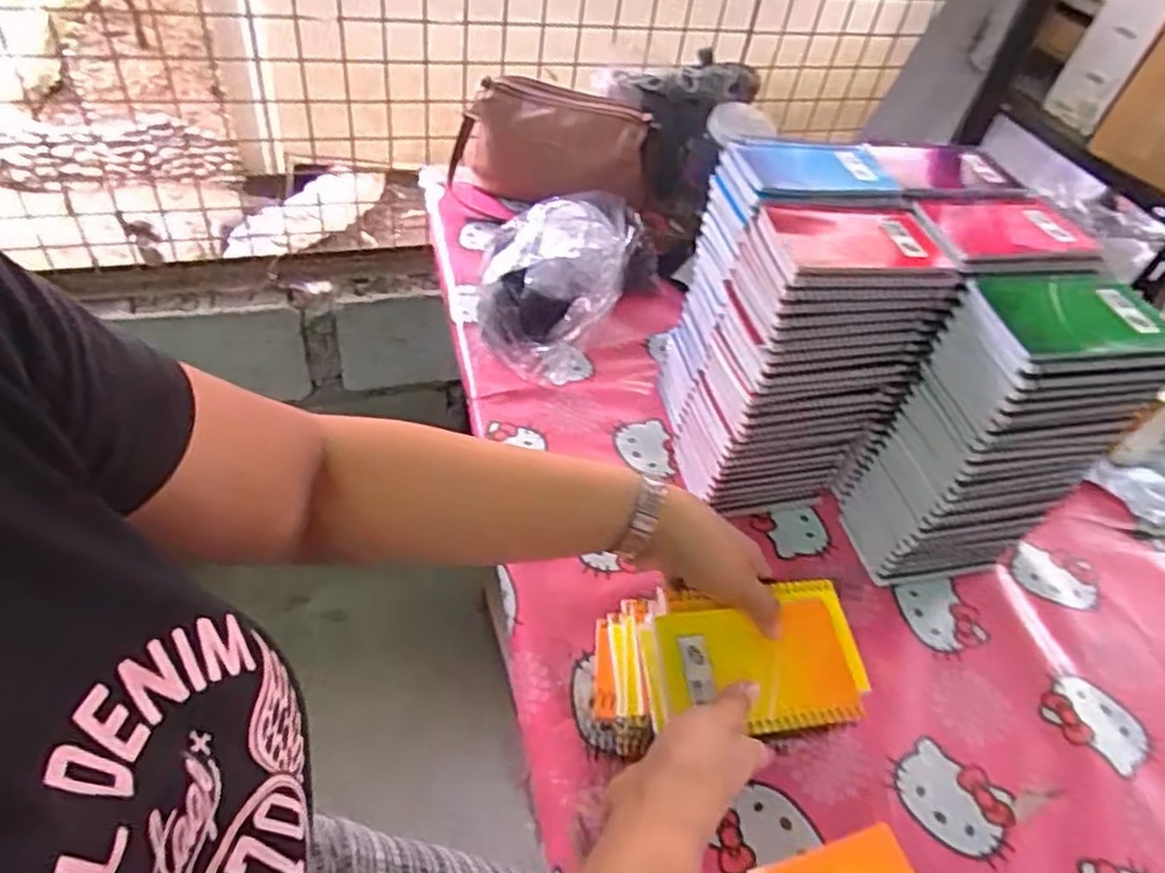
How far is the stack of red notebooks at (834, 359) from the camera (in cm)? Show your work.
Opposite edges: (878, 209), (726, 514)
Actual size ≈ 31.0 cm
Size in pixels = sqrt((878 - 726)^2 + (514 - 209)^2) = 341 px
Focal length ≈ 730 px
Depth = focal length * actual size / size in pixels = 730 * 31.0 / 341 = 66.4 cm
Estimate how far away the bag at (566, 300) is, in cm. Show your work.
Opposite edges: (597, 194), (525, 374)
Actual size ≈ 21.5 cm
Size in pixels = sqrt((597 - 525)^2 + (374 - 194)^2) = 194 px
Depth = focal length * actual size / size in pixels = 730 * 21.5 / 194 = 80.9 cm
